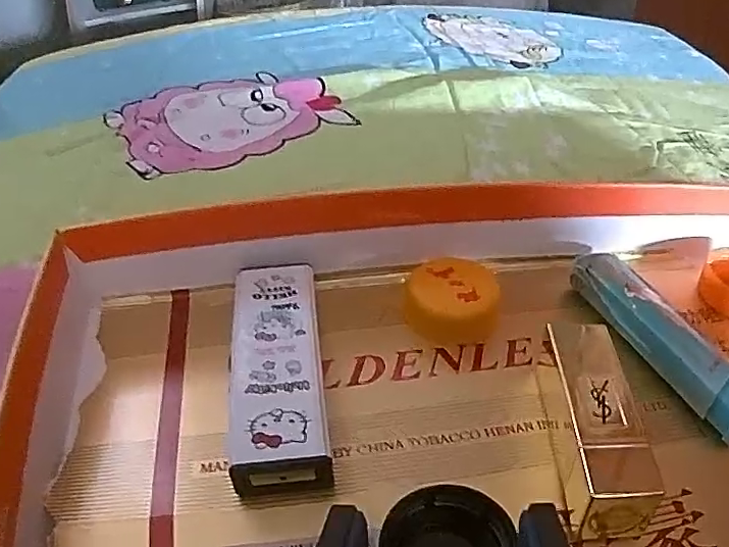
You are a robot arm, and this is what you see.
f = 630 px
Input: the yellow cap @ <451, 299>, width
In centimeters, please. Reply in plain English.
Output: Edge to edge, the yellow cap @ <451, 299> spans 2.8 cm.
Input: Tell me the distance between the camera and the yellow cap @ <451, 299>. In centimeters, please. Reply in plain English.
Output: Along the camera's viewing axis, the yellow cap @ <451, 299> is 18.7 cm out.
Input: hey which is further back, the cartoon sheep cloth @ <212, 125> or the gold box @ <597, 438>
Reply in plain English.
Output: Given the cartoon sheep cloth @ <212, 125> and the gold box @ <597, 438>, the farther one from the lens is the cartoon sheep cloth.
